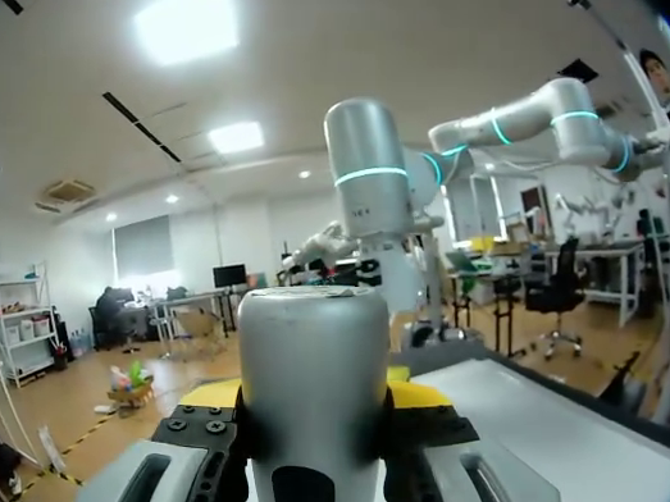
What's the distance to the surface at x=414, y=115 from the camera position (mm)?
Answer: Around 3009 mm.
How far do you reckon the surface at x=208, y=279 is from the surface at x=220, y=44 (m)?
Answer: Around 3.933 m.
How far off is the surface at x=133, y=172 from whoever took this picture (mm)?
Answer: Around 2842 mm.
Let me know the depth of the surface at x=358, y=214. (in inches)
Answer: Around 13.0 in.
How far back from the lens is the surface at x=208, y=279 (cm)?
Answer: Around 442.1 cm.
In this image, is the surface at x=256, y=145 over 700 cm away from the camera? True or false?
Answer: False.
